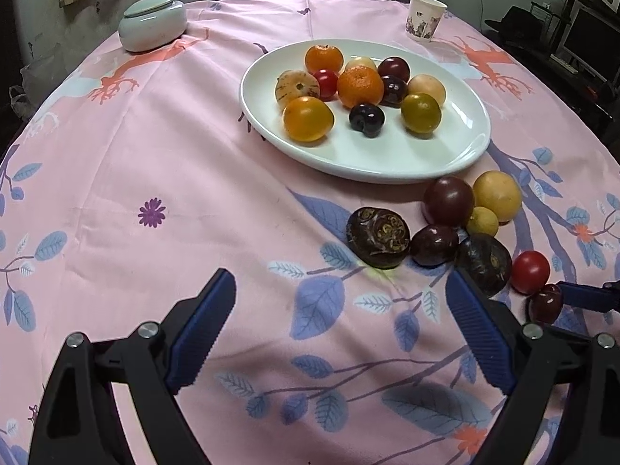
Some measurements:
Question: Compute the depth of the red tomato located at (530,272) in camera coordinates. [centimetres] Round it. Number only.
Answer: 17

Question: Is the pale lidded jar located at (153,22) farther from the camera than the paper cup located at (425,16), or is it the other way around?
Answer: paper cup

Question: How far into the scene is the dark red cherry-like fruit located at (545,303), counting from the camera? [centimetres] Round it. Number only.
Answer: 15

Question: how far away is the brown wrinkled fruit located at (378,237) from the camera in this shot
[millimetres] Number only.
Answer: 178

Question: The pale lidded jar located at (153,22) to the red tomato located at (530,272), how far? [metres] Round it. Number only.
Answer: 0.60

